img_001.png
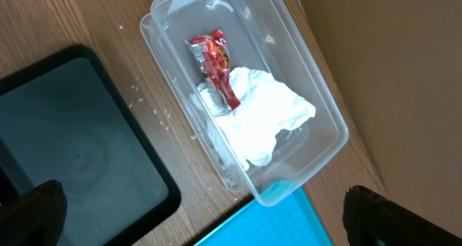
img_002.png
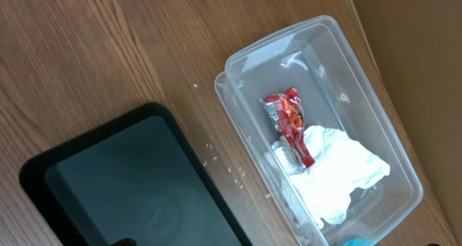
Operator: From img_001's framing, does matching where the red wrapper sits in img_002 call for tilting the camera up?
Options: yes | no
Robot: yes
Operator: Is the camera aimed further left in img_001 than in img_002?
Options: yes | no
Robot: no
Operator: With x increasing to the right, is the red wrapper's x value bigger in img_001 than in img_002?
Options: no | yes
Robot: no
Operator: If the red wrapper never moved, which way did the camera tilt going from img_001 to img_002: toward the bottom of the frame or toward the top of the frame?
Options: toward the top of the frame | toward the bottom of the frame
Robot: toward the top of the frame
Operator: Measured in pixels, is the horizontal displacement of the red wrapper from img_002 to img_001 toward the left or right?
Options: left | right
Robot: left
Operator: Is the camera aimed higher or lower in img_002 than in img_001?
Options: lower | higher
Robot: higher
